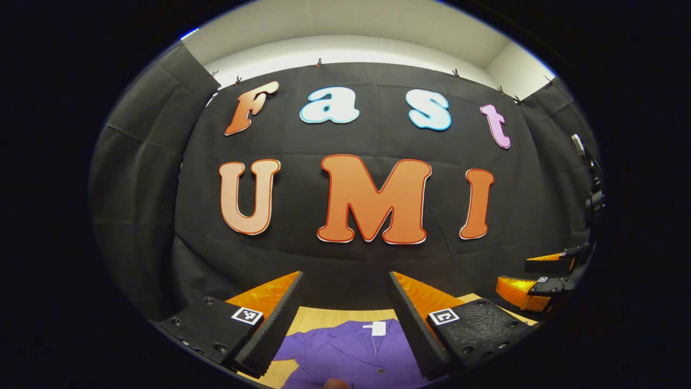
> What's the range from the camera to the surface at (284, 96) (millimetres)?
626mm
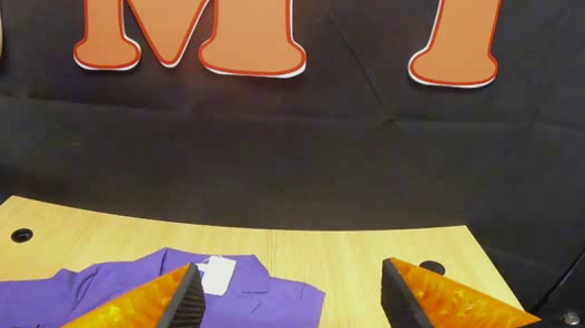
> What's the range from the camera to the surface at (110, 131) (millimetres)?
544mm
